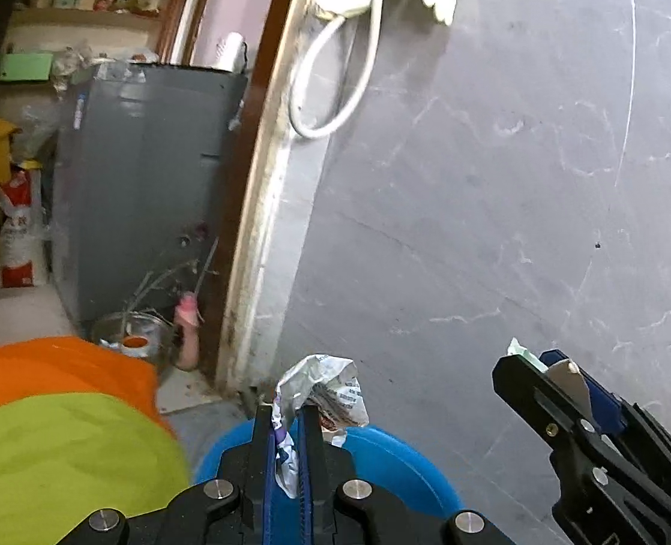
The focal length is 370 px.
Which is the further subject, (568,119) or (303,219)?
(303,219)

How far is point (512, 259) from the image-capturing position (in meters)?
0.550

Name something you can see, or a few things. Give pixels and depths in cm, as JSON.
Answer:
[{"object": "crumpled printed wrapper", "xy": [323, 390], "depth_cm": 10.8}]

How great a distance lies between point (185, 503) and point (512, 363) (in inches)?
4.93

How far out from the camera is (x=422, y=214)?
2.197ft

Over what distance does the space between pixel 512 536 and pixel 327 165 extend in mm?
872

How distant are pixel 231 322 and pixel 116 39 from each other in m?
1.612

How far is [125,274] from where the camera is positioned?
3.154ft

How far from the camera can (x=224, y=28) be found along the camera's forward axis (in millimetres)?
1210

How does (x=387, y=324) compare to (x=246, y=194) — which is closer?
(x=387, y=324)

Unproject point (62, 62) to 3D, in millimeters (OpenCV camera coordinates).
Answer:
(-1131, -1005, 1097)

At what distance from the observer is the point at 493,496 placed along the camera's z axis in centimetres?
54.3

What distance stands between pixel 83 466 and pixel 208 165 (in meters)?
1.034

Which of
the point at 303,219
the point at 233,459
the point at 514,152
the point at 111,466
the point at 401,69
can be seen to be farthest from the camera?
the point at 303,219

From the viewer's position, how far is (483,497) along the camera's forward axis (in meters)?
0.557

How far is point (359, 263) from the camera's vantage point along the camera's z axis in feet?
2.553

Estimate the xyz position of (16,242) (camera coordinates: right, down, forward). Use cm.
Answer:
(-122.7, -17.1, 104.0)

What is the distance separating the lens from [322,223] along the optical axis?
850 millimetres
